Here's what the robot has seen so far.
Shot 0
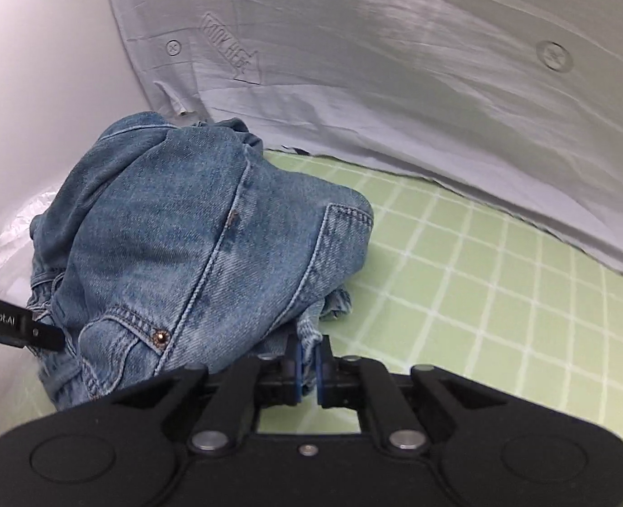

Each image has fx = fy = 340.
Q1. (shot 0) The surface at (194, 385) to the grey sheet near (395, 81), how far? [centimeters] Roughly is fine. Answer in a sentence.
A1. Going straight from the surface at (194, 385) to the grey sheet near (395, 81) covers 31 centimetres.

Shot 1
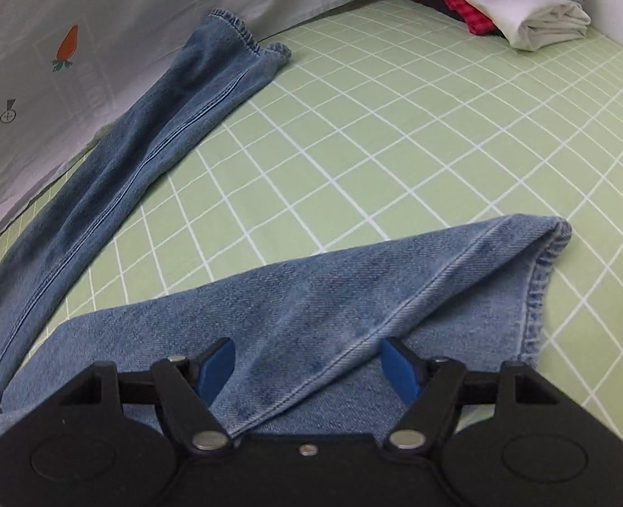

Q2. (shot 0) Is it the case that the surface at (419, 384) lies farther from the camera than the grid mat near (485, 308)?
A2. no

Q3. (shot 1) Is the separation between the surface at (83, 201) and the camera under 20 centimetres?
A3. no

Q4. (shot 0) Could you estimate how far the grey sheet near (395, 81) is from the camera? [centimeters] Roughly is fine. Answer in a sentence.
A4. In camera coordinates, the grey sheet near (395, 81) has a depth of 29 centimetres.

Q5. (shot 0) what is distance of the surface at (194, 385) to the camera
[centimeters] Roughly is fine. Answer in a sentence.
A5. From the lens, the surface at (194, 385) is about 8 centimetres away.

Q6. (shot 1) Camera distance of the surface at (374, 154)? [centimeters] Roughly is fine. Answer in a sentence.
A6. The surface at (374, 154) is at a depth of 26 centimetres.

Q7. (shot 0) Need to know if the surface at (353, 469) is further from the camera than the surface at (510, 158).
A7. no

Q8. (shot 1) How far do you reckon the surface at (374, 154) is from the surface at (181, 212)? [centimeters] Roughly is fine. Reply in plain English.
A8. Straight-line distance, the surface at (374, 154) to the surface at (181, 212): 17 centimetres.

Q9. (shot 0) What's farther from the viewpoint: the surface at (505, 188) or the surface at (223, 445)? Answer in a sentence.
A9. Between the surface at (505, 188) and the surface at (223, 445), the more distant from the lens is the surface at (505, 188).

